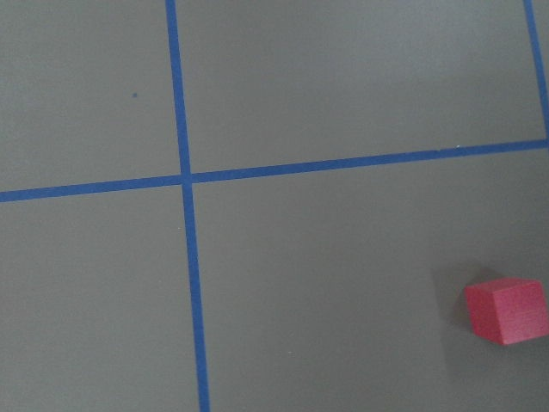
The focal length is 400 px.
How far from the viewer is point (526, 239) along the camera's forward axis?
434mm

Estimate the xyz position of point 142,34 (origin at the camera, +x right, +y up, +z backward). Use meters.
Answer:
(-0.135, 0.175, -0.408)

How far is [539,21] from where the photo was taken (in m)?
0.457

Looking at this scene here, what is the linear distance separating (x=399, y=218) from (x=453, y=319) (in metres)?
0.119

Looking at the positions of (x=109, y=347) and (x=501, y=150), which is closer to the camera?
(x=109, y=347)

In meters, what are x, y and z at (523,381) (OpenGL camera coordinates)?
(0.265, -0.187, -0.421)

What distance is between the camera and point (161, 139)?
15.79 inches

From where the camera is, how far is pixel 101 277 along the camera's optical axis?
1.263ft

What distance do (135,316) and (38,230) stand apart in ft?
0.408

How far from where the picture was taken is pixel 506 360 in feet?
1.382

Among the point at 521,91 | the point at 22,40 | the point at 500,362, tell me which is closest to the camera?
the point at 22,40

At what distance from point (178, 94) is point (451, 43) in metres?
0.303

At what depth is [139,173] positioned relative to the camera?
39.6cm

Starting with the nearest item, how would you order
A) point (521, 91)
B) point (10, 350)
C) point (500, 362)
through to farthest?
point (10, 350) → point (500, 362) → point (521, 91)

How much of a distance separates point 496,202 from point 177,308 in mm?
355

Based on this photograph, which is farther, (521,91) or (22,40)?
(521,91)

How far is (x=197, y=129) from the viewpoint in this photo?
0.406 m

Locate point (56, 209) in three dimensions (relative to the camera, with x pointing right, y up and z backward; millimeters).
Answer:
(-211, -3, -385)

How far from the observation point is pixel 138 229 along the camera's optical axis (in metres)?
0.392

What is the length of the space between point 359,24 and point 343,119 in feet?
0.354

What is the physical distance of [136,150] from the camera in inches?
15.66

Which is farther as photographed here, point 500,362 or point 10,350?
point 500,362

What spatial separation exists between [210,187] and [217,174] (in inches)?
0.59
